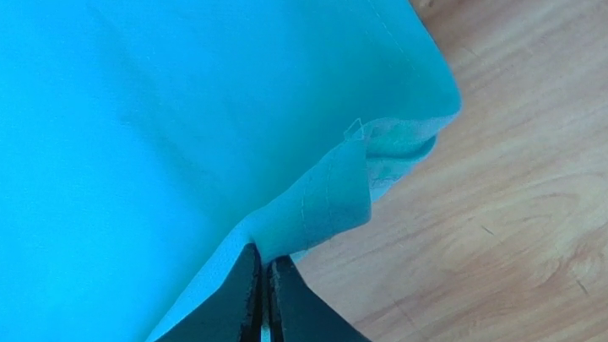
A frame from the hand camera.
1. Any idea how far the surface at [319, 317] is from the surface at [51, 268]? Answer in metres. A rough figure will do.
0.20 metres
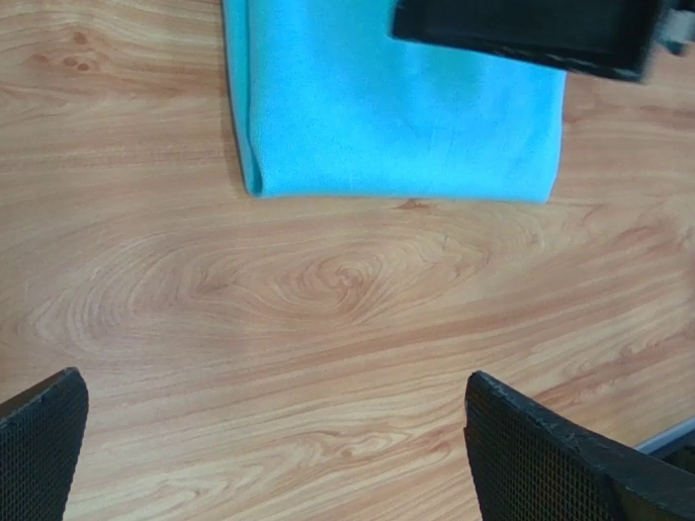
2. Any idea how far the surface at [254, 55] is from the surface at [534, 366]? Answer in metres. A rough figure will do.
0.28 metres
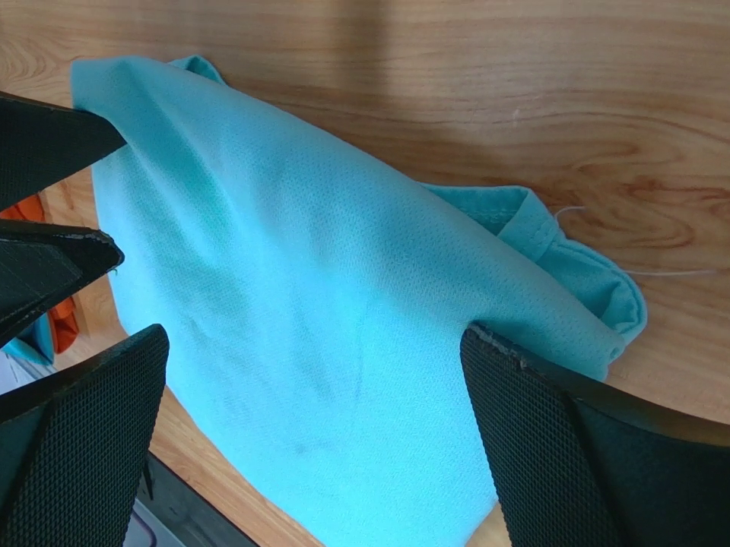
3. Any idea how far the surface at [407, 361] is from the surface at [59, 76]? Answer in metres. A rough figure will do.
0.31 metres
